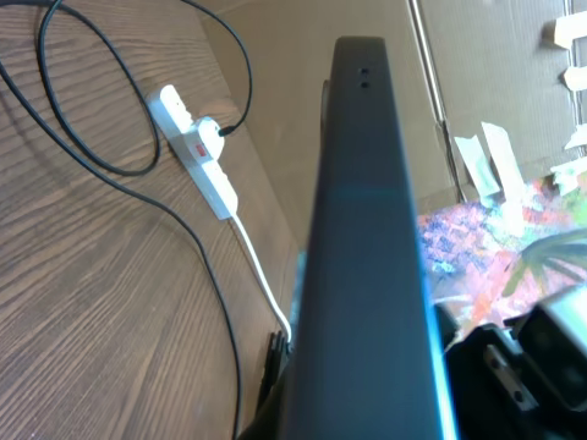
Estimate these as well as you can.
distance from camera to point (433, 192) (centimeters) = 99.7
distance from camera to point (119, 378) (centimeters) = 33.5
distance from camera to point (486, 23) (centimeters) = 83.1
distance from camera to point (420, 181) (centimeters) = 98.5
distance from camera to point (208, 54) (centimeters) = 84.7
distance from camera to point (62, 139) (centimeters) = 36.2
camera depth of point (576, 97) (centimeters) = 88.7
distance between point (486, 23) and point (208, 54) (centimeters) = 60.3
